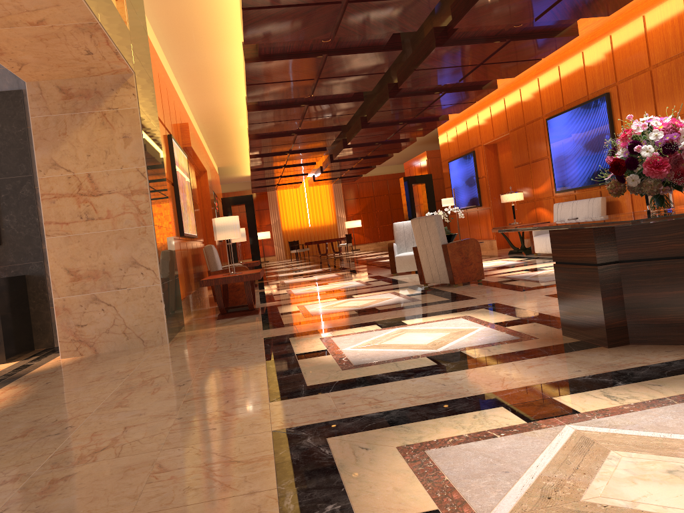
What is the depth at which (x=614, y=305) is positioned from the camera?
11.4 ft

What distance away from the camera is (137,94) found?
595 centimetres

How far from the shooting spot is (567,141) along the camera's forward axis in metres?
10.8

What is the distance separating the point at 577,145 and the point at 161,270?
25.4ft

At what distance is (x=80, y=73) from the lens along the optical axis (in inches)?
226

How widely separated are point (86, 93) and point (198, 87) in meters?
6.23

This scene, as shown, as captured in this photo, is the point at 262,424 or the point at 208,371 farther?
the point at 208,371

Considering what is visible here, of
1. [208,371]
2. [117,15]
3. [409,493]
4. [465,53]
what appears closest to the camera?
[409,493]

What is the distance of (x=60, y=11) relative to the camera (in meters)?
4.33

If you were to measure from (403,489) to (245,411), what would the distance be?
137 centimetres

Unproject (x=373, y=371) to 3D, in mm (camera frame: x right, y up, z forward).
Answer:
(190, -851, 3627)

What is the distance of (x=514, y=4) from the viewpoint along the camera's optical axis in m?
6.93

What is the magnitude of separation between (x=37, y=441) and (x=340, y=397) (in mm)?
1575

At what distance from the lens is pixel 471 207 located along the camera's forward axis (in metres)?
15.9

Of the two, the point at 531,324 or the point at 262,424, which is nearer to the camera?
the point at 262,424

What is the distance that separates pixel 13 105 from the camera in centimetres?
676

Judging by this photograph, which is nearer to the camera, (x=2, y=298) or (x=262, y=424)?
(x=262, y=424)

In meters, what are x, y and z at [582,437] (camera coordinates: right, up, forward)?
(0.89, -0.76, 2.19)

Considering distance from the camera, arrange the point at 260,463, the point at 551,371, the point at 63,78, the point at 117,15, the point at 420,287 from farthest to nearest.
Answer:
the point at 420,287
the point at 63,78
the point at 117,15
the point at 551,371
the point at 260,463

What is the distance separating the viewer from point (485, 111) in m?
14.3

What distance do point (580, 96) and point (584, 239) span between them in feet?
25.1

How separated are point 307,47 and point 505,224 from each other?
8640mm

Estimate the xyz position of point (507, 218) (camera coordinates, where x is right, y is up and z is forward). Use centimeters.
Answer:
(413, 35, 1471)
